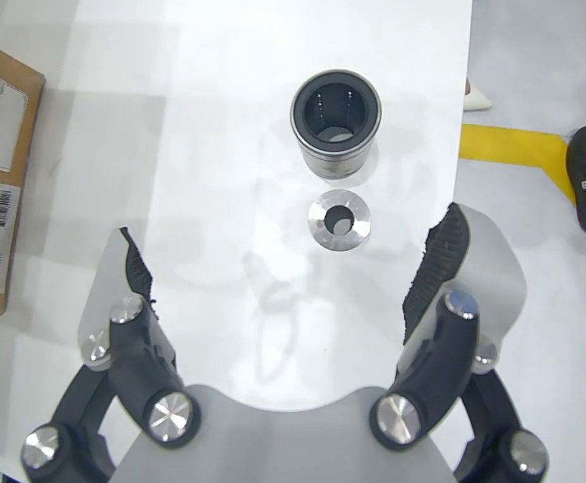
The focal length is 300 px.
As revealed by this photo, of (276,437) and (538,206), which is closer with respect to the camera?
(276,437)

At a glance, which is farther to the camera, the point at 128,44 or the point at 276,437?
the point at 128,44

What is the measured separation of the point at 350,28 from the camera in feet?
0.743

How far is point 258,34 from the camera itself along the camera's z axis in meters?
0.239

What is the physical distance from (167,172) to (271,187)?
92 millimetres

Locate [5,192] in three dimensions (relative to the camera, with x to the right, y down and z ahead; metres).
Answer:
(-0.261, -0.043, 0.258)

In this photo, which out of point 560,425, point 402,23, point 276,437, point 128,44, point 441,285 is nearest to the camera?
point 276,437

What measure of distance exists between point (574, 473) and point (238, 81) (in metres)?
1.180

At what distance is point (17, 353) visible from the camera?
0.280 m

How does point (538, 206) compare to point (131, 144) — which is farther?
point (538, 206)

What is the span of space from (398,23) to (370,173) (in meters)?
0.127

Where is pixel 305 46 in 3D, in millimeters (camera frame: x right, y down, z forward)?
(9, -162, 232)

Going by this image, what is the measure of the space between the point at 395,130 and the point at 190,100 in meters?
0.175

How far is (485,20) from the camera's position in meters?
0.772

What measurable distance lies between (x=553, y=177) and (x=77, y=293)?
104.4 centimetres

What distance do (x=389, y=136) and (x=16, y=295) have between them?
0.365 meters

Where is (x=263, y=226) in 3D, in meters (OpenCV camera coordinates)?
(-0.026, -0.012, 0.242)

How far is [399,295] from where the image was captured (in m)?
0.225

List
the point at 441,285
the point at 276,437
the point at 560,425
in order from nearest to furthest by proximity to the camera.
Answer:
the point at 276,437 → the point at 441,285 → the point at 560,425

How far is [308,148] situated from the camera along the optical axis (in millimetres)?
167

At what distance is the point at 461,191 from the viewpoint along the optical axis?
2.594 ft

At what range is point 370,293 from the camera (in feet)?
0.751

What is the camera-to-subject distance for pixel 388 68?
222mm
